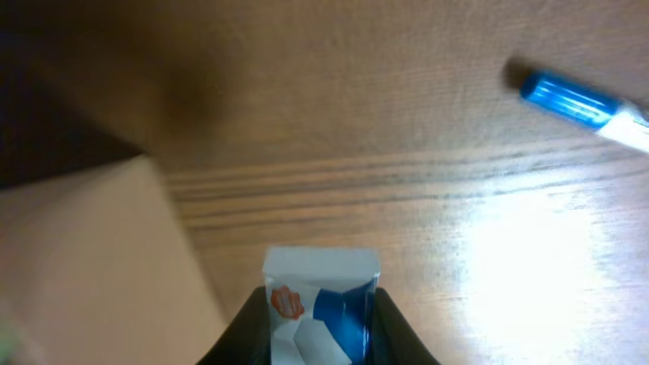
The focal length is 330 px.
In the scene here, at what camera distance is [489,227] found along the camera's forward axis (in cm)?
18.4

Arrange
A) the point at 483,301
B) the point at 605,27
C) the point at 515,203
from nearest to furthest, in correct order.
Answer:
the point at 605,27 < the point at 515,203 < the point at 483,301

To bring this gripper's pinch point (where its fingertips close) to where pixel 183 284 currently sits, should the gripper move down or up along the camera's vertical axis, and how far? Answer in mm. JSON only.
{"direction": "down", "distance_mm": 23}

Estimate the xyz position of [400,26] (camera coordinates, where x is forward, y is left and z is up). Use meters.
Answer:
(0.149, -0.036, 0.070)

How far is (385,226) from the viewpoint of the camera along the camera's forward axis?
0.616 feet

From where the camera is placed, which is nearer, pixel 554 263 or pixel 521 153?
pixel 521 153

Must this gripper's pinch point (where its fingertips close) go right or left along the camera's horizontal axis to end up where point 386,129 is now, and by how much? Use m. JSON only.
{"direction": "right", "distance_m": 0.033}

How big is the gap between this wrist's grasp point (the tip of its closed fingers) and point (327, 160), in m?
0.093

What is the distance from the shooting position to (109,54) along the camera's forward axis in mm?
161

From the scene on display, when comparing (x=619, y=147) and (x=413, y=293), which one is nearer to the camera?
(x=619, y=147)

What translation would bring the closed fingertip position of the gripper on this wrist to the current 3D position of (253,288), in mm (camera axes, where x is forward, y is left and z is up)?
(116, 44, -34)

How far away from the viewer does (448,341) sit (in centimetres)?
21.8

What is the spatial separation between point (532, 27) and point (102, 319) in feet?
0.728

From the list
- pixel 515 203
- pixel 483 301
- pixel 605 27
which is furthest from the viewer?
pixel 483 301

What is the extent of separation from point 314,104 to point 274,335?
0.369 ft

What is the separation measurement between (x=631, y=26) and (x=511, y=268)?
13.1 centimetres

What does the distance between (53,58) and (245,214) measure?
12.5cm

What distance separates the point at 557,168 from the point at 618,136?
0.091 ft

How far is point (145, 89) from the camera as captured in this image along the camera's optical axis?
0.546 ft

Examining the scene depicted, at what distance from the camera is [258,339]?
0.225ft

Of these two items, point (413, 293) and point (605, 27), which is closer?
point (605, 27)

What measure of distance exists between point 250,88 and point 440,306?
0.566 feet

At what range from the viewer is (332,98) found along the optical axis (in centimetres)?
16.3

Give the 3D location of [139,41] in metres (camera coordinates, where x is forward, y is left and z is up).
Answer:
(0.158, 0.088, 0.068)

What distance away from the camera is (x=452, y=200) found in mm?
179

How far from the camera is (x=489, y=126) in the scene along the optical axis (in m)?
0.163

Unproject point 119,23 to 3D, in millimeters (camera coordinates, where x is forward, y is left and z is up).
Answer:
(155, 97, 75)
